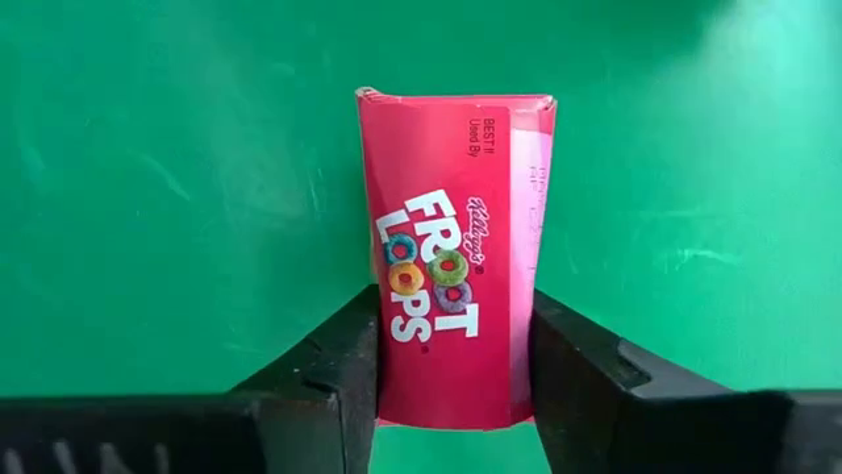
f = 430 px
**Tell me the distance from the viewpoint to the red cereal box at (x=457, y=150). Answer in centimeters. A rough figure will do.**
about 8 centimeters

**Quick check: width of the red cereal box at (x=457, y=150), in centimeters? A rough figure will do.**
about 3 centimeters

